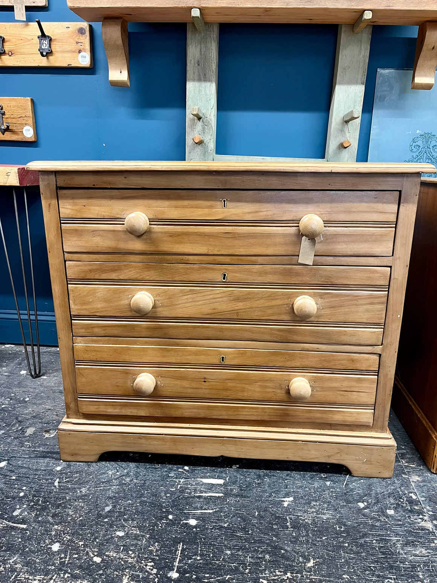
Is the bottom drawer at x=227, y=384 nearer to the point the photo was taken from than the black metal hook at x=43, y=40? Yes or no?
Yes.
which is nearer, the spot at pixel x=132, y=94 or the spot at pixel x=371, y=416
The spot at pixel x=371, y=416.
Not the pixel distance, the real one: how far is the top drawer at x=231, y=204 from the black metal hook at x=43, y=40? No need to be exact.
Approx. 100 centimeters.
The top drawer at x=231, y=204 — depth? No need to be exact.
Approx. 118 centimeters.
